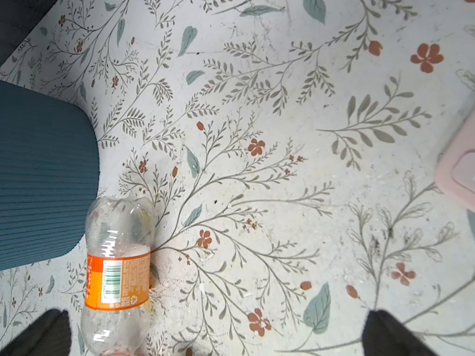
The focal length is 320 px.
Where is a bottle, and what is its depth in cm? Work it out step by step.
Position in the image: (121, 219)
Edges: (86, 294), (148, 297)
Size in pixels = sqrt((148 - 86)**2 + (297 - 294)**2) = 62 px
Actual size ~ 5.3 cm
Distance from the camera = focal length * actual size / size in pixels = 320 * 5.3 / 62 = 27.4 cm
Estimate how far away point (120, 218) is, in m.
0.287
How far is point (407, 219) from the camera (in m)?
0.193
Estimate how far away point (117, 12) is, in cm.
40.0
